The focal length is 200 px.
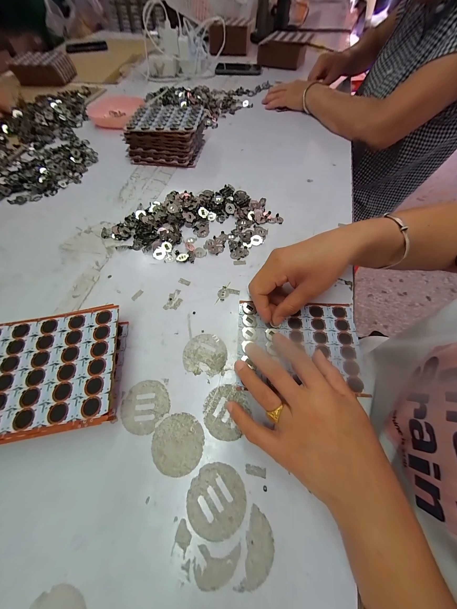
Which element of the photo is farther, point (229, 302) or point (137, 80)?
point (137, 80)

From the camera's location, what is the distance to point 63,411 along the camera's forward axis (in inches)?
7.31

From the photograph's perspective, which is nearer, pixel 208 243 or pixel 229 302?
pixel 229 302

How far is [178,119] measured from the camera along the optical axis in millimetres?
421

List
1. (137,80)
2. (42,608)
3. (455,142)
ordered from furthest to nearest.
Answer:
1. (137,80)
2. (455,142)
3. (42,608)

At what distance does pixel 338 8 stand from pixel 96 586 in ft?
10.152

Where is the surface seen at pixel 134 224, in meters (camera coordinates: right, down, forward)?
(-0.167, -0.143, 0.359)

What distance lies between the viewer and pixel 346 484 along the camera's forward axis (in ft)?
0.526

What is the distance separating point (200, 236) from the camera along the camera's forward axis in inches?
13.69

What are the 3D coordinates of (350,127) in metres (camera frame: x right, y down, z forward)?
(0.288, -0.419, 0.478)

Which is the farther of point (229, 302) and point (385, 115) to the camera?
point (385, 115)

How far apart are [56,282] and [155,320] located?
6.99 inches

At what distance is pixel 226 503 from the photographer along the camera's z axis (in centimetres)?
18.9

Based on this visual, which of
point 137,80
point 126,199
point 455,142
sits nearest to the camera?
point 126,199

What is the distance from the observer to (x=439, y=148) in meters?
0.523

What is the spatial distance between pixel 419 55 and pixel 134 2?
1.360 m

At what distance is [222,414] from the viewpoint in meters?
0.223

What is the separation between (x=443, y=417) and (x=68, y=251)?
0.516 m

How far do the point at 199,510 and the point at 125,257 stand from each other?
1.105 feet

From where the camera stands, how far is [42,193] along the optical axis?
414 mm

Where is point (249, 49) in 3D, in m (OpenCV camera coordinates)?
(0.089, -1.086, 0.861)

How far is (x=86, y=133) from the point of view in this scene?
540 mm

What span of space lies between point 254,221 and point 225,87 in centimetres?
64.5
